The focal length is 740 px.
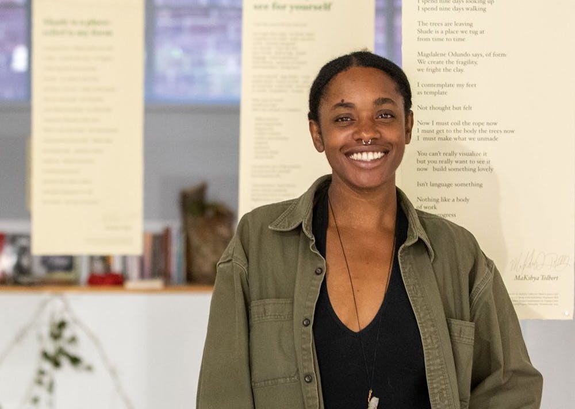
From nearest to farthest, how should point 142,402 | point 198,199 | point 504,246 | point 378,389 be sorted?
point 378,389 → point 504,246 → point 142,402 → point 198,199

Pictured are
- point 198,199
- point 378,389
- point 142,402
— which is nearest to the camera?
point 378,389

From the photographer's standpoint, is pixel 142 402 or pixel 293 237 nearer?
pixel 293 237

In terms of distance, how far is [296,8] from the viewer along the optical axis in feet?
7.39

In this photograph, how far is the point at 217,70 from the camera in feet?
23.1

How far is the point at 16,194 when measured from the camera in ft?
21.6

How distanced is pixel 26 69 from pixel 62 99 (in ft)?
16.1

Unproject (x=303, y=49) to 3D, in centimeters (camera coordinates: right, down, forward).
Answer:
(5, -48, 226)

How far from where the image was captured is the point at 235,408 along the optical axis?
4.99ft

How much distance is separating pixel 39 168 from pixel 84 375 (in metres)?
1.39

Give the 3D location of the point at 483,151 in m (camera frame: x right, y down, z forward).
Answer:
(0.58, -0.16, 2.17)

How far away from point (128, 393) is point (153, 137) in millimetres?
3712

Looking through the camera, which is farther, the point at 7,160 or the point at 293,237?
the point at 7,160

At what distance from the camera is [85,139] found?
2387mm

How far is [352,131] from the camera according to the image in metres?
1.61

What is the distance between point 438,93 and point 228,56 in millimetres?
5123

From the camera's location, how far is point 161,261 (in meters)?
5.80

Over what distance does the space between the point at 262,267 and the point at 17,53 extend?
237 inches

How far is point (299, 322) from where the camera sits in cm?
154

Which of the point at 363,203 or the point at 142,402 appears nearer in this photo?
the point at 363,203

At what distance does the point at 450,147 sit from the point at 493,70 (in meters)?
0.27

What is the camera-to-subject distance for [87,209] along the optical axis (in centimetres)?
240

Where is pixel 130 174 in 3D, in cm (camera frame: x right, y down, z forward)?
(-52, -10, 241)
